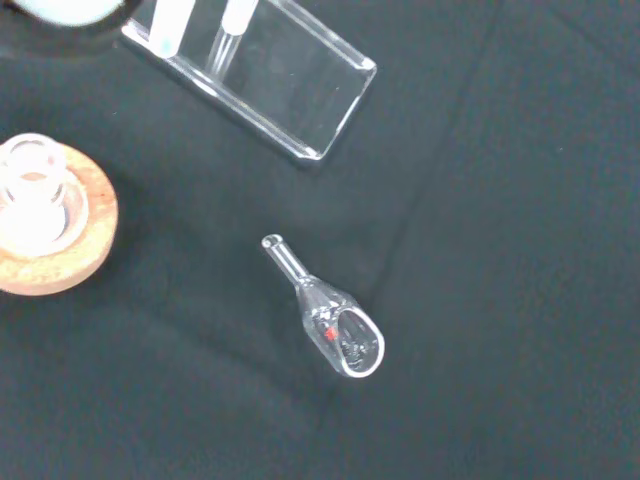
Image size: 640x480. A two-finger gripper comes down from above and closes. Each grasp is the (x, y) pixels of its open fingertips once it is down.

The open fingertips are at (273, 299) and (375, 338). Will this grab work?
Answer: No

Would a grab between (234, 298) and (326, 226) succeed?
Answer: No

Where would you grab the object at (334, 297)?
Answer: [[277, 336], [369, 287]]

